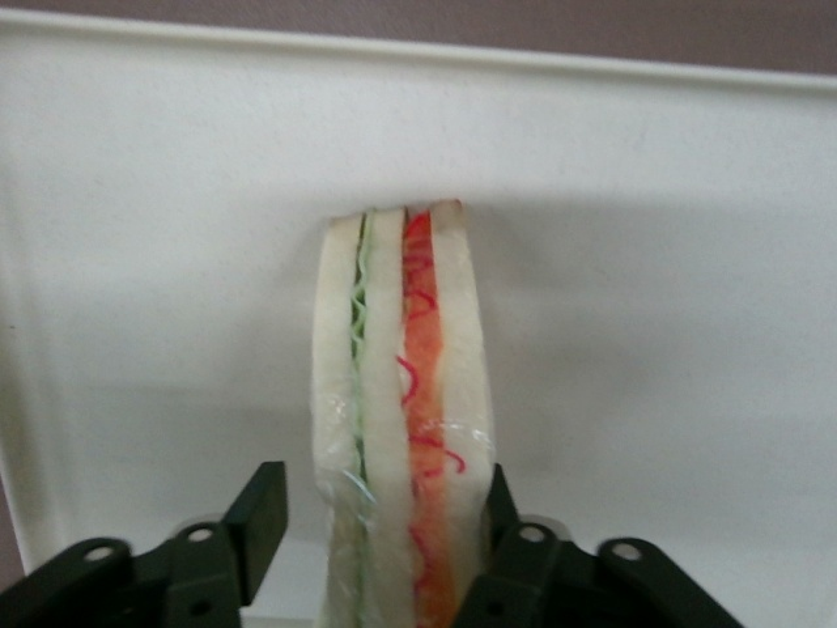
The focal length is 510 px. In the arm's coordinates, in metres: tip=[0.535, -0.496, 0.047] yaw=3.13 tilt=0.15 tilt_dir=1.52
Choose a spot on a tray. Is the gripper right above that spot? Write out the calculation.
Tray: pixel (651, 202)
Spot straight below the gripper: (384, 483)
Offset right in the picture ≈ 0.092 m
Offset up in the picture ≈ 0.085 m
Picture right, in the arm's axes = (cos(yaw), sin(yaw)) = (cos(3.13), sin(3.13)) = (-1.000, 0.012)
Picture up, in the arm's axes = (-sin(yaw), cos(yaw)) = (-0.012, -1.000)
Move = offset right · picture right + offset up · picture up = 0.092 · (-1.000, 0.012) + 0.085 · (-0.012, -1.000) = (-0.093, -0.084) m
Goal = tip + move = (0.535, -0.496) + (-0.093, -0.084) = (0.442, -0.580) m
Distance to move = √((-0.093)² + (-0.084)²) = 0.125 m
Lined up (within 0.02 m)? 0.125 ≥ 0.02, so no
